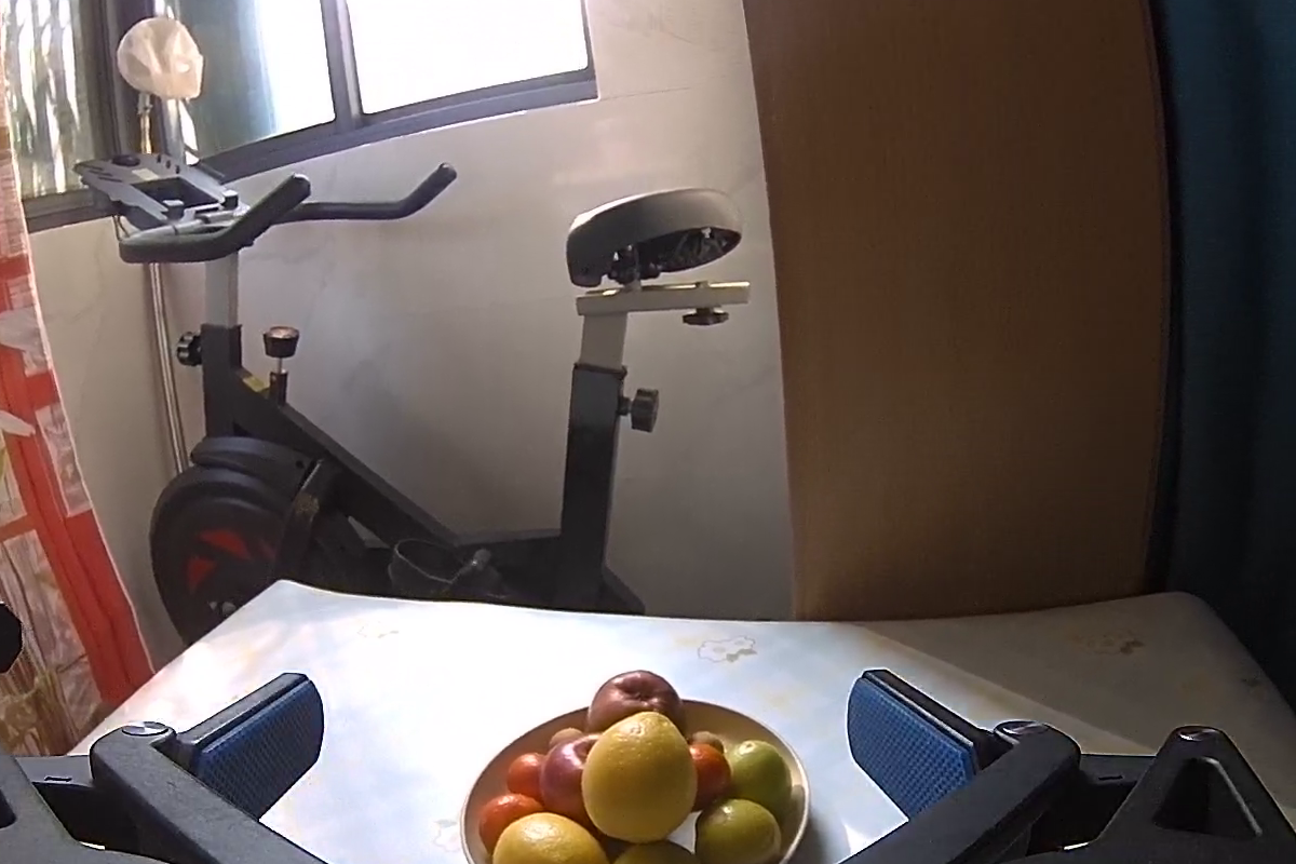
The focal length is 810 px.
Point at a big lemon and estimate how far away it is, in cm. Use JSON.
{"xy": [637, 783], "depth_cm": 36.3}
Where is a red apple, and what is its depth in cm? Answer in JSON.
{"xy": [637, 690], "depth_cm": 46.0}
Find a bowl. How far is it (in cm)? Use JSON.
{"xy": [728, 720], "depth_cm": 47.8}
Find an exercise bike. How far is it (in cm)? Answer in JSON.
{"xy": [272, 500], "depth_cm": 113.8}
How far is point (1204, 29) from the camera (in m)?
0.355
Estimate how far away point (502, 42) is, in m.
1.257
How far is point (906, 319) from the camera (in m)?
0.539
